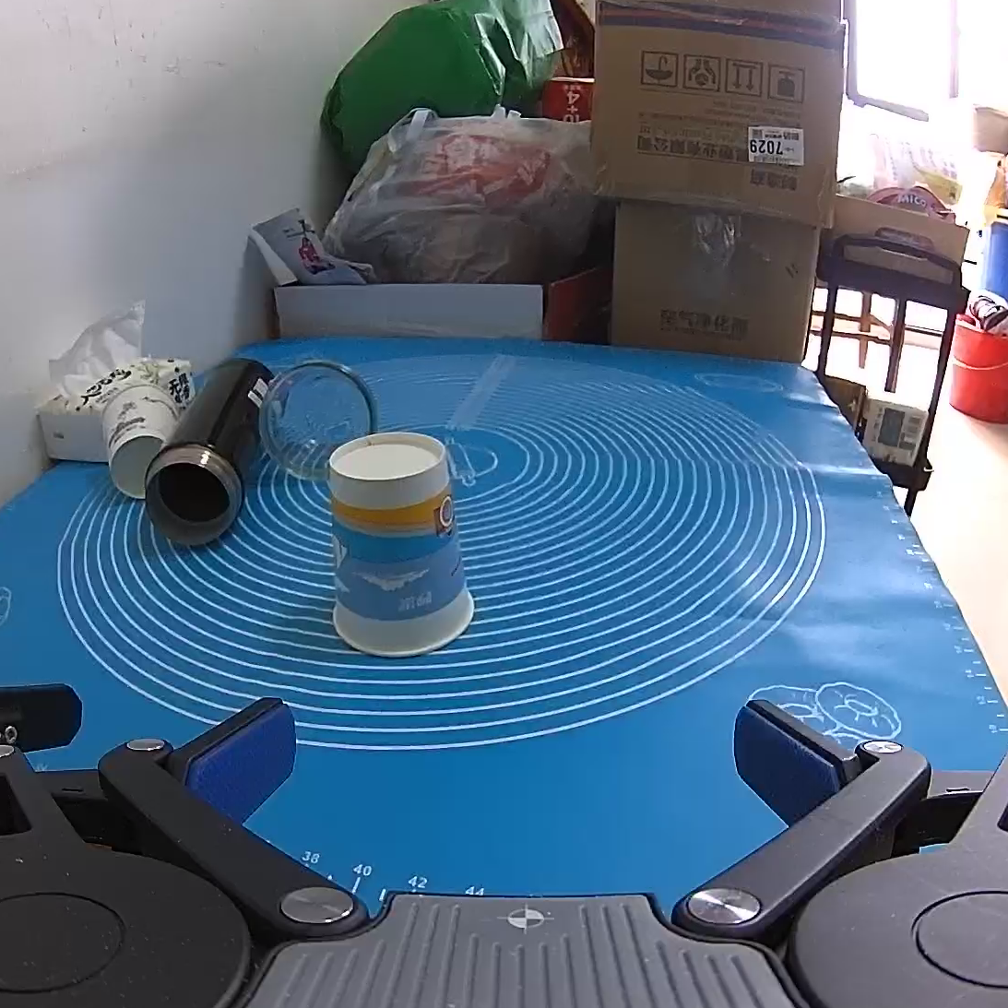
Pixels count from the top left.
the white paper cup at (402, 599) size along longest axis = 4 inches
proximity winner the red bucket vs the white paper cup at (402, 599) = the white paper cup
the white paper cup at (402, 599) grasp width = 2 inches
